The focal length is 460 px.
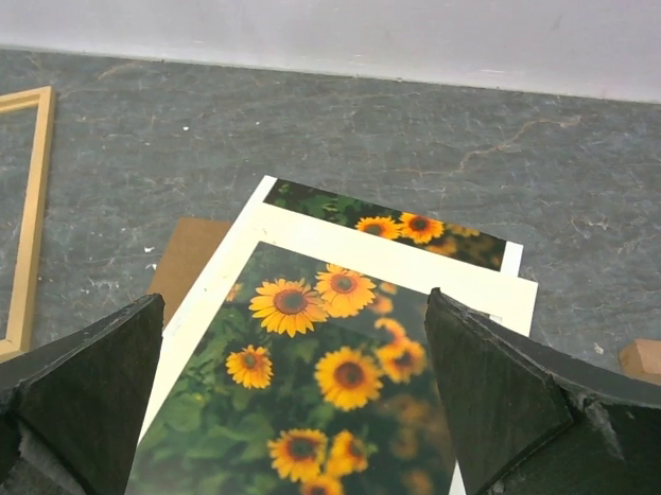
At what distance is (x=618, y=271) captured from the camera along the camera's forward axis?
18.55 inches

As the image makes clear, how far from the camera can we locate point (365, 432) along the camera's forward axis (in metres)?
0.38

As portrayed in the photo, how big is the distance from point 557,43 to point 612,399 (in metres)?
0.67

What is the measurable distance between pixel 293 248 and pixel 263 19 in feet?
1.25

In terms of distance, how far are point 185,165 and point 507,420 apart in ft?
1.77

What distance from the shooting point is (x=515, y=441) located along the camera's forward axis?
0.09 metres

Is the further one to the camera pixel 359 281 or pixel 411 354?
pixel 359 281

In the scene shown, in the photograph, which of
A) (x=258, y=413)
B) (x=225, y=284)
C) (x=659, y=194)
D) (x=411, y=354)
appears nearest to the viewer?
(x=258, y=413)

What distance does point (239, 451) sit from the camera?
1.200 feet

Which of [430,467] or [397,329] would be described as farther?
[397,329]

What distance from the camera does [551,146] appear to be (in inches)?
22.83

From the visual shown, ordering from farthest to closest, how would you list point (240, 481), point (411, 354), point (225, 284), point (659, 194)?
point (659, 194) → point (225, 284) → point (411, 354) → point (240, 481)

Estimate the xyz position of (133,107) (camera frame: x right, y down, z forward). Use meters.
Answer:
(-0.284, -0.201, 0.640)

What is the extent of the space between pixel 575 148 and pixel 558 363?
0.57 meters

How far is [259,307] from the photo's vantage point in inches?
17.49

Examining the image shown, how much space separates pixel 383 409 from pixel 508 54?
1.672 ft

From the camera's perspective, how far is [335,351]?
417mm

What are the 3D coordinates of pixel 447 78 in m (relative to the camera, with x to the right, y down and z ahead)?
(0.164, -0.240, 0.666)

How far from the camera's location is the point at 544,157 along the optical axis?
0.57 m

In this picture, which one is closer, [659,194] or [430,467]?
[430,467]

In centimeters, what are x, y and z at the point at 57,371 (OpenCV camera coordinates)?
(-5.0, 2.3, 8.1)

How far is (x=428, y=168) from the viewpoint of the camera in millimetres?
559

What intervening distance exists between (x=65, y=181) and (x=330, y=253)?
352 millimetres
